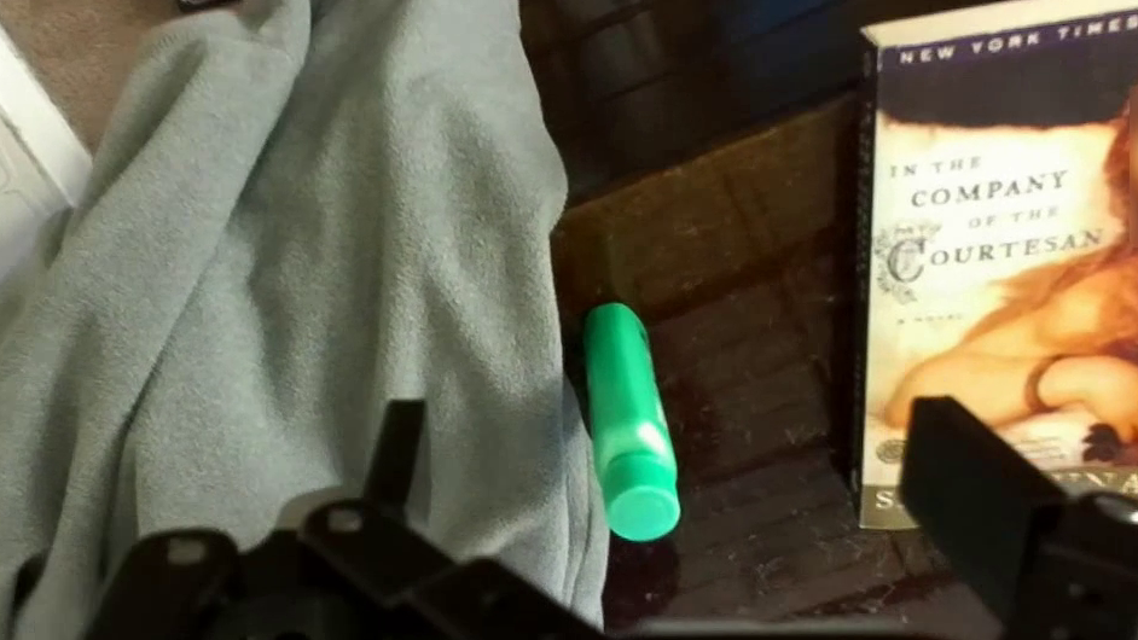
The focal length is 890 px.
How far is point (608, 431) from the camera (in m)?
0.279
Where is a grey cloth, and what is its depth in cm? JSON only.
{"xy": [307, 266], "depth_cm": 31.9}
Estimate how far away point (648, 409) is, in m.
0.282
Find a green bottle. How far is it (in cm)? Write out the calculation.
Pixel: (626, 400)
Edges: (588, 431), (665, 414)
Apparent span = √((665 − 588)² + (431 − 414)²) = 79 px
True span ≈ 2.5 cm
Depth = focal length × true span / apparent span = 890 × 2.5 / 79 = 28.2 cm
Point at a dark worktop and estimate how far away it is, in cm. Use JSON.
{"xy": [759, 374], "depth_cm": 35.5}
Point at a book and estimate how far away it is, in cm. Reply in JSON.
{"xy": [1029, 338], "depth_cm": 31.3}
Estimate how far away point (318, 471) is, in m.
0.309
